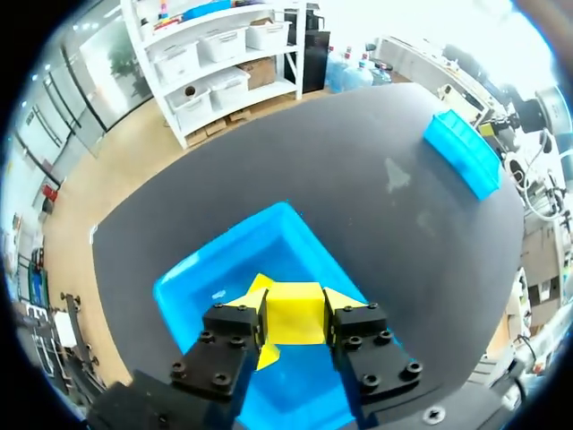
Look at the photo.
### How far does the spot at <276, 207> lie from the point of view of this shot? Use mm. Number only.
181

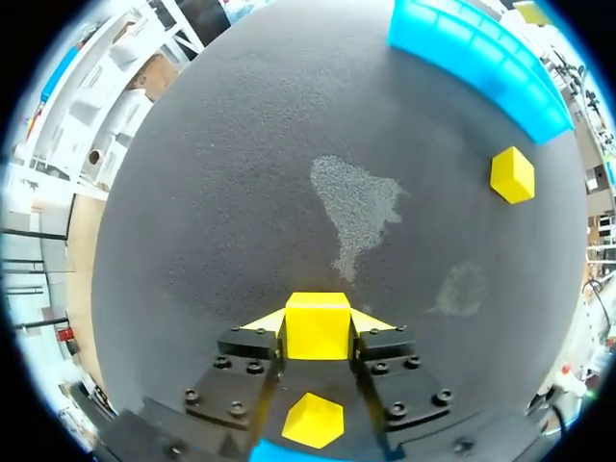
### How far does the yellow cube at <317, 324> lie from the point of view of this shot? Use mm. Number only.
89

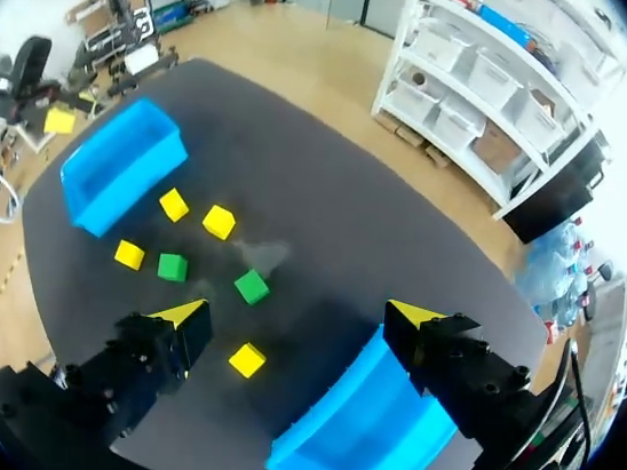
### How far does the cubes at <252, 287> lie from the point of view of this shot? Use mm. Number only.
271

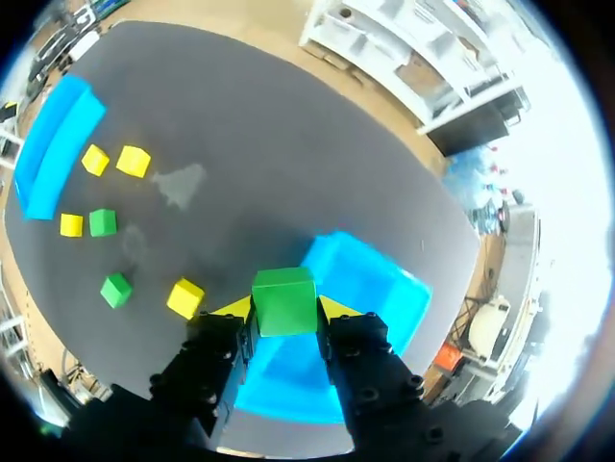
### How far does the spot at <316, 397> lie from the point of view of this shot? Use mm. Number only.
222

